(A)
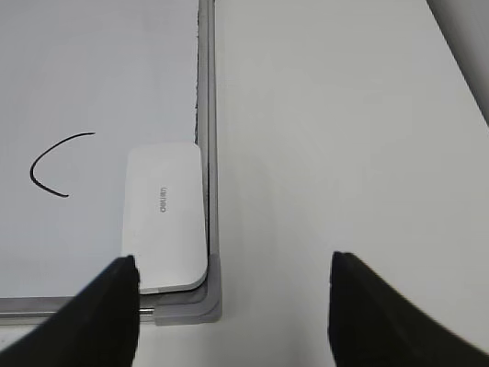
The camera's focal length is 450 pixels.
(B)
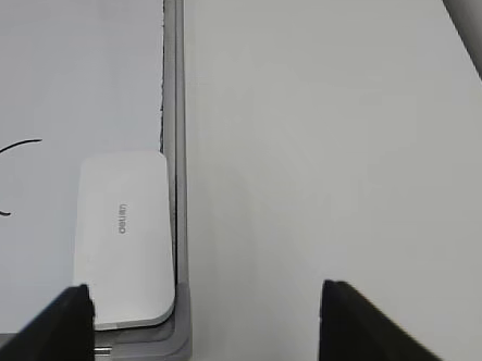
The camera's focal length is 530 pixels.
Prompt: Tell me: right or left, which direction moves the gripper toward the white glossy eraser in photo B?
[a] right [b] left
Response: b

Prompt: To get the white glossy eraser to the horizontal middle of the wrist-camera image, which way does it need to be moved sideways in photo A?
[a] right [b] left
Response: a

